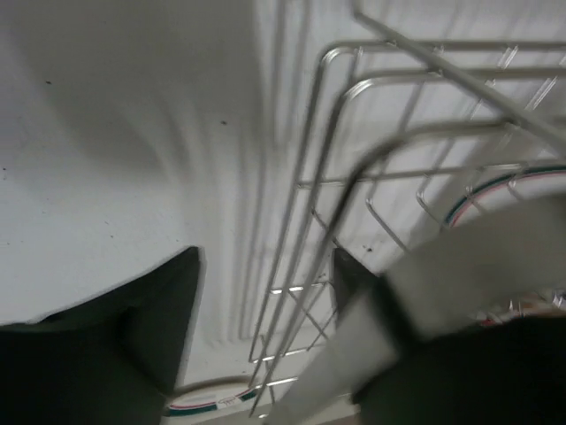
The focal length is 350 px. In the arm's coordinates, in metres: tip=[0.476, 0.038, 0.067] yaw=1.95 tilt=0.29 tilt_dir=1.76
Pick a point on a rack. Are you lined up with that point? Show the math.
Rack: pixel (378, 170)
Spot straight below the gripper: (239, 172)
Gap right in the picture ≈ 0.081 m
Gap up in the picture ≈ -0.019 m
Picture right, in the arm's axes = (cos(yaw), sin(yaw)) = (cos(1.95), sin(1.95)) = (-0.370, 0.929)
Picture up, in the arm's axes = (-sin(yaw), cos(yaw)) = (-0.929, -0.370)
Move = gap right × picture right + gap up × picture up = 0.081 × (-0.370, 0.929) + (-0.019) × (-0.929, -0.370) = (-0.012, 0.082) m
New position = tip + move = (0.476, 0.038) + (-0.012, 0.082) = (0.464, 0.120) m
Distance to move = √((-0.012)² + 0.082²) = 0.083 m
Lined up (within 0.02 m)? 0.083 ≥ 0.02, so no
